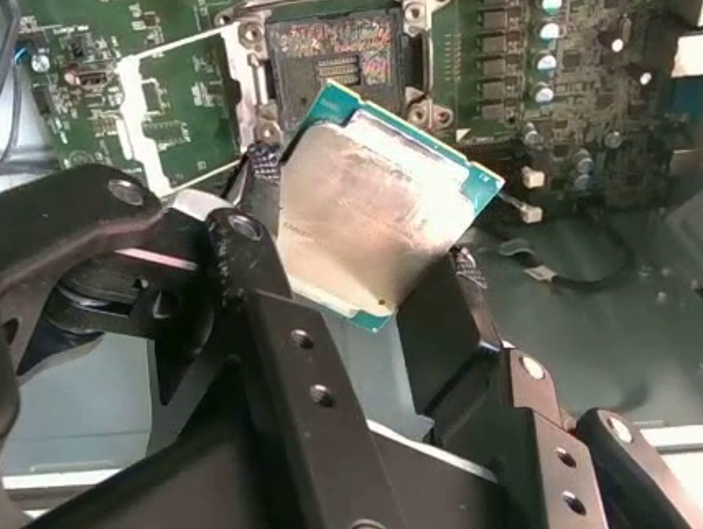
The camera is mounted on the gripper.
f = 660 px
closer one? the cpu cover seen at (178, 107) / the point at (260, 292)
the point at (260, 292)
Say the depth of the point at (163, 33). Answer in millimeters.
285 millimeters
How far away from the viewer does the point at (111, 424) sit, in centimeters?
25.9 centimeters
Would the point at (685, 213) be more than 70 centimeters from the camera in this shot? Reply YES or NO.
NO
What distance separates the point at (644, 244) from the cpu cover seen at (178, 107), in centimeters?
23.0 centimeters
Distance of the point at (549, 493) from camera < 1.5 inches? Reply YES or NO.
NO
